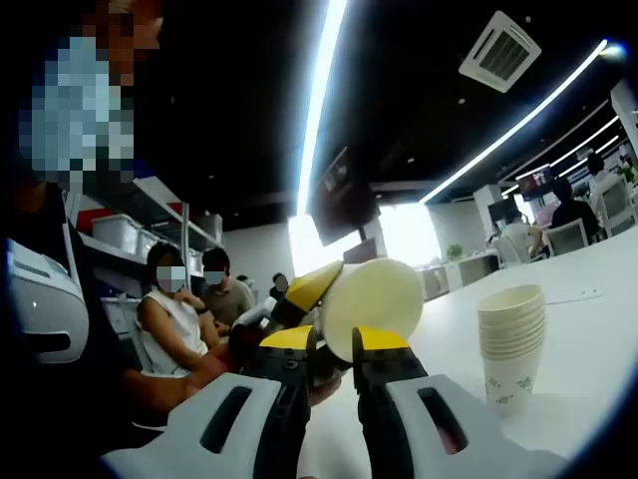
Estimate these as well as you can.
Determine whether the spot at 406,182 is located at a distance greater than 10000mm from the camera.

No.

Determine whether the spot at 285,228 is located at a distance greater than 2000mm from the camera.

Yes.

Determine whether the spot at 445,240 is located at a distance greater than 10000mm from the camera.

No.

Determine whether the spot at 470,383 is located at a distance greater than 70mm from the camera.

Yes.

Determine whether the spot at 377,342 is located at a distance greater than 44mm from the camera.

Yes.

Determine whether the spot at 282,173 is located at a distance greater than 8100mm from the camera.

No.

